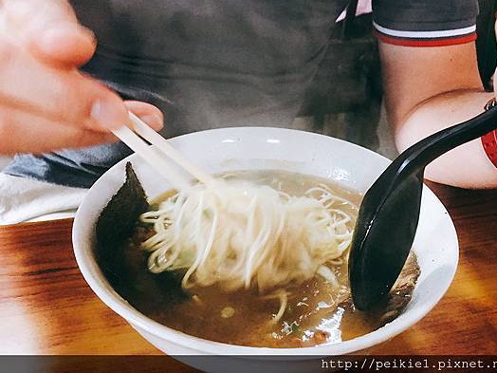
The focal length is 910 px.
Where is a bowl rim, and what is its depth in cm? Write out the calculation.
Pixel: (229, 348)
Opposite edges: (78, 263), (433, 306)
Apparent size = √((433 - 78)² + (306 - 263)²) = 358 px
Actual size ≈ 17.4 cm
Distance from the camera = focal length · actual size / apparent size = 910 · 17.4 / 358 = 44.2 cm
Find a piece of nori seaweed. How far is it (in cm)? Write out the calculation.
Pixel: (131, 259)
Opposite edges: (127, 162), (146, 303)
Apparent size = √((146 - 127)² + (303 - 162)²) = 142 px
Actual size ≈ 8.1 cm
Distance from the camera = focal length · actual size / apparent size = 910 · 8.1 / 142 = 51.9 cm
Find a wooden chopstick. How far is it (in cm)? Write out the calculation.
Pixel: (156, 158)
Opposite edges: (122, 126), (209, 182)
Apparent size = √((209 - 122)² + (182 - 126)²) = 103 px
Actual size ≈ 6.0 cm
Distance from the camera = focal length · actual size / apparent size = 910 · 6.0 / 103 = 53.0 cm
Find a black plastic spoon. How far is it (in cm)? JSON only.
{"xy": [404, 204], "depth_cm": 52.2}
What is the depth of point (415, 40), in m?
0.775
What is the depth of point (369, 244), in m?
0.508
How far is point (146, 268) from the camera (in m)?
0.524
